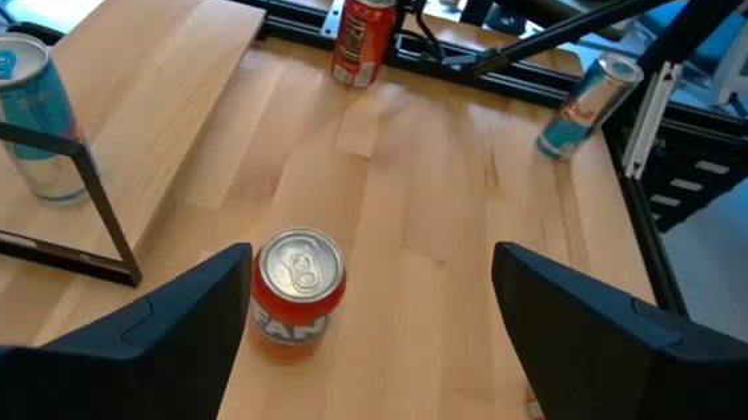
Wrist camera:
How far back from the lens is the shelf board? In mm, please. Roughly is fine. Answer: 470
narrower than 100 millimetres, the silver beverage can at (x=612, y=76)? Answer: Yep.
